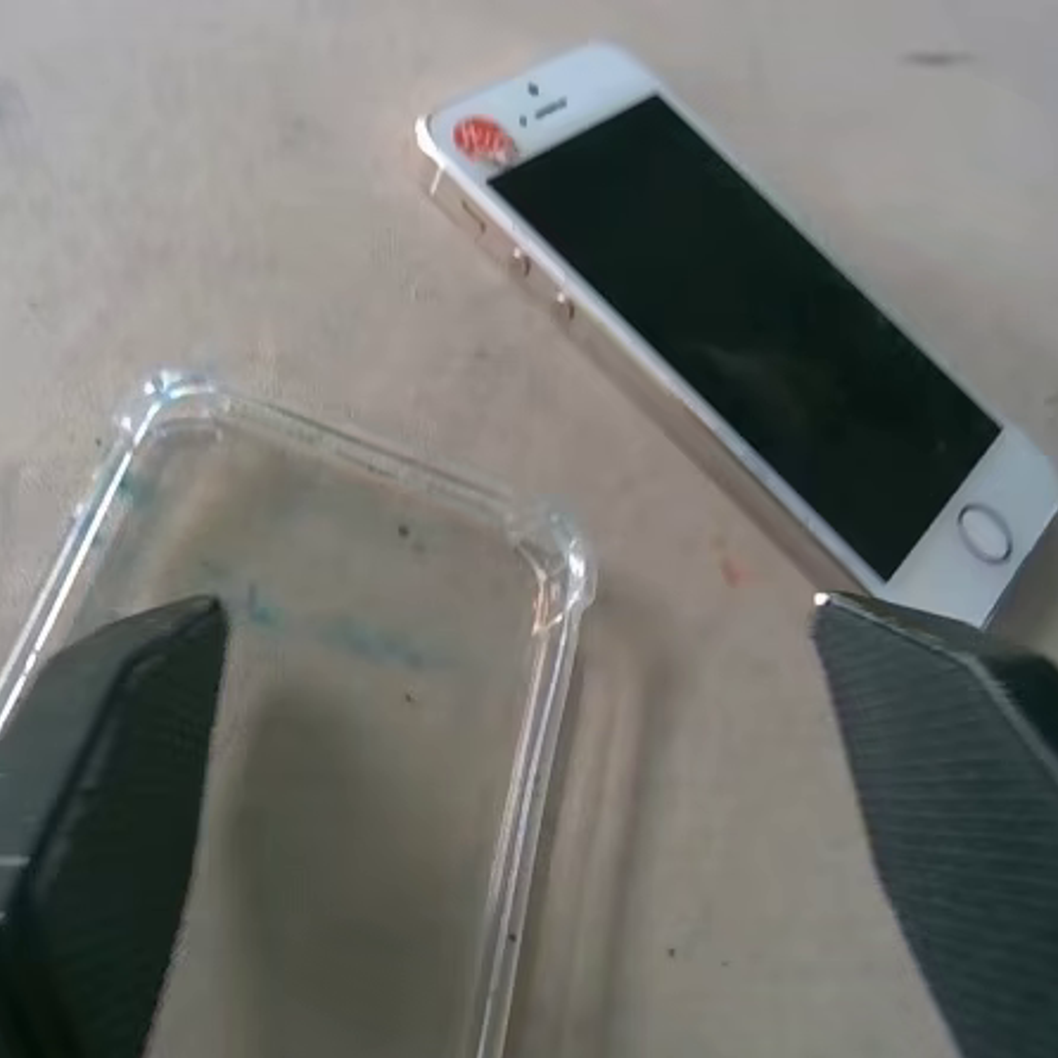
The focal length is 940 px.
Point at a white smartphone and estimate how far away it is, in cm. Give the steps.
Pixel: (575, 167)
Edge pixels: (486, 88), (1004, 590)
Size in pixels = √((1004 - 486)² + (590 - 88)²) = 721 px
Physical size ≈ 12.9 cm
Distance = focal length · physical size / size in pixels = 940 · 12.9 / 721 = 16.8 cm
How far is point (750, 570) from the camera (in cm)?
15.2
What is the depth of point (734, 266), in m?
0.172
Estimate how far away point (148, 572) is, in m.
0.117
